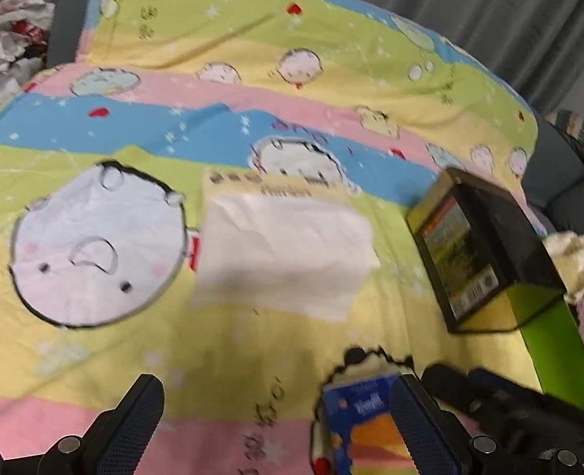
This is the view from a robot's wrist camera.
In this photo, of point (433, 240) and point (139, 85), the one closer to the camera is point (433, 240).
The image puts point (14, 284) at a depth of 6.6 inches.
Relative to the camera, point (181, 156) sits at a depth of 12.1 inches.
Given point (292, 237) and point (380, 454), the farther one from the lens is point (292, 237).
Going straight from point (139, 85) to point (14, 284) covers 12.8 inches.
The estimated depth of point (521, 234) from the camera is 10.3 inches.
